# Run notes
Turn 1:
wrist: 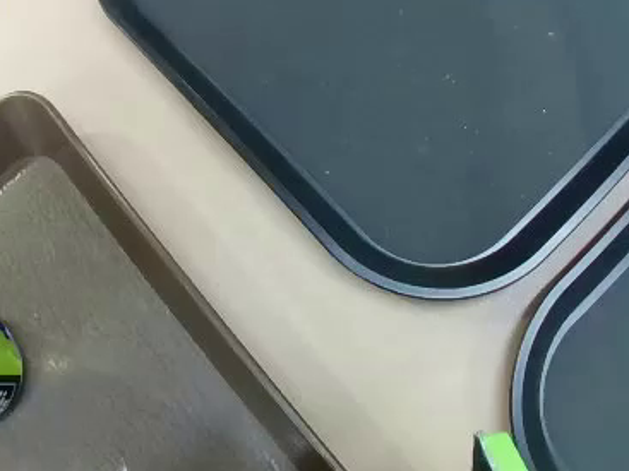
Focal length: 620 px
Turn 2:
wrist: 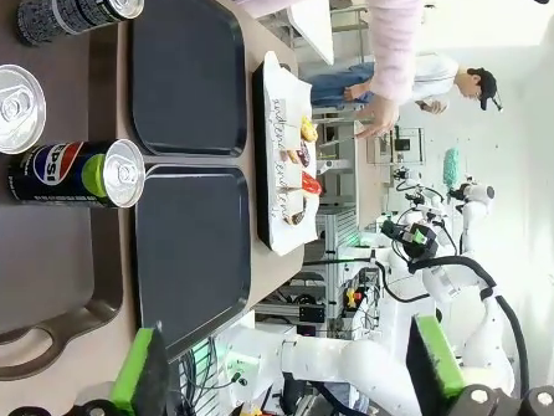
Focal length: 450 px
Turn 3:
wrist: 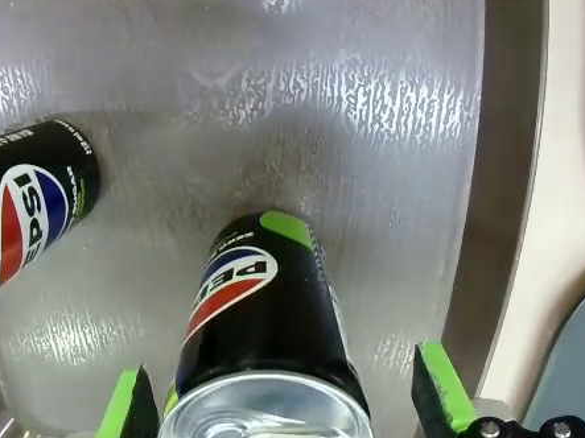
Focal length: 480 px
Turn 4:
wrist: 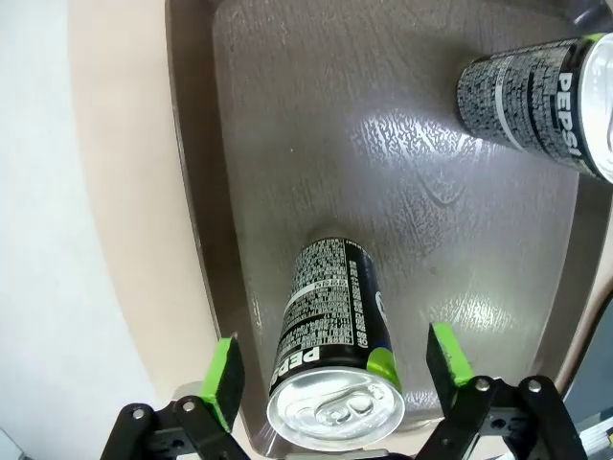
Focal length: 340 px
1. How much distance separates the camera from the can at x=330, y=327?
Approximately 5.2 in
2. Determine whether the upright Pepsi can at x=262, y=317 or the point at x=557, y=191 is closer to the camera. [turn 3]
The upright Pepsi can at x=262, y=317
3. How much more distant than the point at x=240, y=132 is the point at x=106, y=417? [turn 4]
Approximately 5.0 in
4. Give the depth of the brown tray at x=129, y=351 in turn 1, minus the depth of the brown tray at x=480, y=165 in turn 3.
1.7 in
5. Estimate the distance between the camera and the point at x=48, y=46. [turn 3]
Approximately 7.1 in
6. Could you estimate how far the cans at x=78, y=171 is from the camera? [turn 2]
Approximately 11.9 in
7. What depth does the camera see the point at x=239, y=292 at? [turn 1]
Approximately 9.9 in
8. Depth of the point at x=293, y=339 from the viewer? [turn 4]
Approximately 5.3 in
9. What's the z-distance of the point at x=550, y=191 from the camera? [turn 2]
Approximately 145.5 in
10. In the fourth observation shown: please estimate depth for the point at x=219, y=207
Approximately 7.9 in
